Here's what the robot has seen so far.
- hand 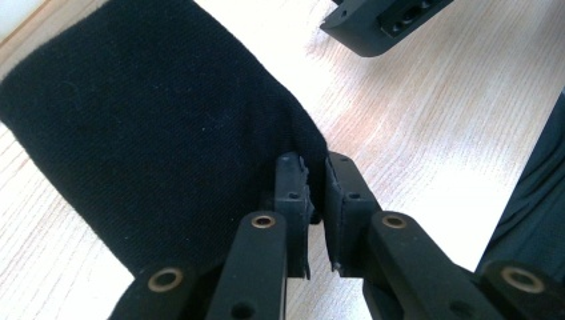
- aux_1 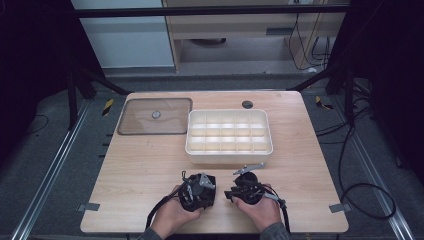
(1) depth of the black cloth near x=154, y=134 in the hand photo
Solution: It's about 86 mm away.
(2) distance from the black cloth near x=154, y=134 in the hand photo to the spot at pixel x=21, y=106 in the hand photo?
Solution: About 41 mm apart.
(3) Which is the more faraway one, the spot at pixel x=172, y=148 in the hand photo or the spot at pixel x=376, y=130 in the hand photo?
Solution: The spot at pixel x=376, y=130 in the hand photo is more distant.
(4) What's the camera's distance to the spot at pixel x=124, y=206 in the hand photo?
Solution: The spot at pixel x=124, y=206 in the hand photo sits about 84 mm away.
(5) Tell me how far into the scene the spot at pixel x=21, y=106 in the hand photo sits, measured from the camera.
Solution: Approximately 86 mm.
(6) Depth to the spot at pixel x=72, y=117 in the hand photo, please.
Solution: About 85 mm.
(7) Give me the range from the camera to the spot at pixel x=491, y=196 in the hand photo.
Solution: The camera is 133 mm from the spot at pixel x=491, y=196 in the hand photo.
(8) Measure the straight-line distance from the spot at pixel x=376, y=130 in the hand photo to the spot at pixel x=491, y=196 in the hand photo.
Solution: 61 mm or so.
